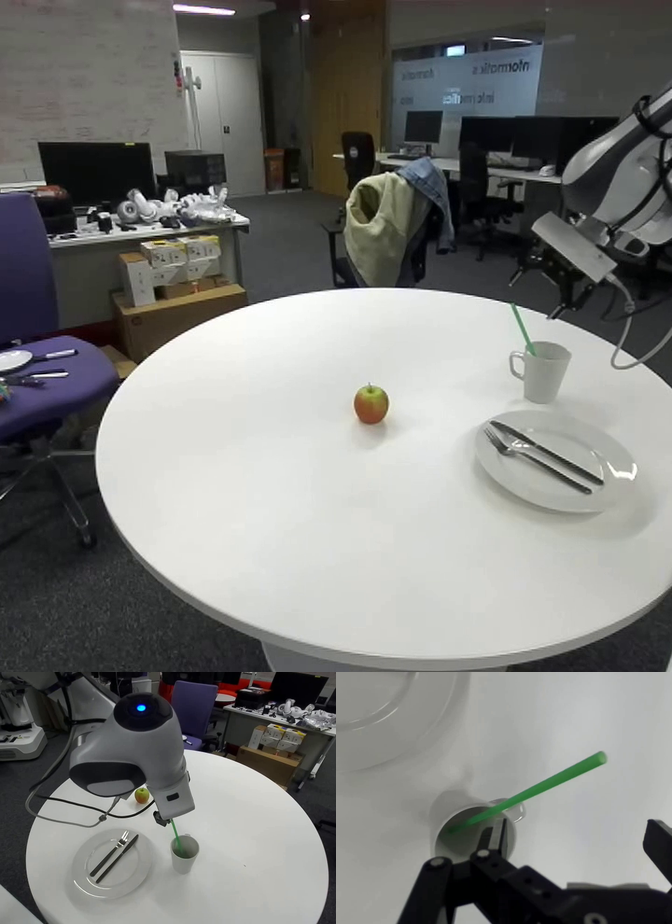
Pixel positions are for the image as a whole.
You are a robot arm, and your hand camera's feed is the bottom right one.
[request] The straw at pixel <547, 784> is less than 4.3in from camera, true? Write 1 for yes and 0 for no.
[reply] 0
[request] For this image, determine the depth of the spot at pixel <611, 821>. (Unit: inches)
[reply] Around 19.6in.
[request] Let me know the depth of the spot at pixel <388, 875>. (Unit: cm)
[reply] Around 34.4cm.
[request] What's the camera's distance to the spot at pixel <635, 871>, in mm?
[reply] Around 583mm.
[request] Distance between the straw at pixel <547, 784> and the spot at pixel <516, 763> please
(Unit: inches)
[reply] Around 7.8in.
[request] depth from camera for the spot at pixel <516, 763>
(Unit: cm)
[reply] Around 37.3cm.
